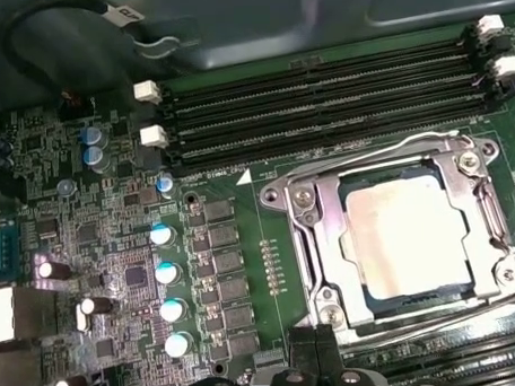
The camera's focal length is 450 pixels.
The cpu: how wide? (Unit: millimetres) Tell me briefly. It measures about 46 mm.
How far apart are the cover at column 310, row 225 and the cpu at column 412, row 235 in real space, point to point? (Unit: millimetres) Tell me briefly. Just about 40 mm.
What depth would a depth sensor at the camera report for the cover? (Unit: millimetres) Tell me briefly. About 177 mm from the camera.
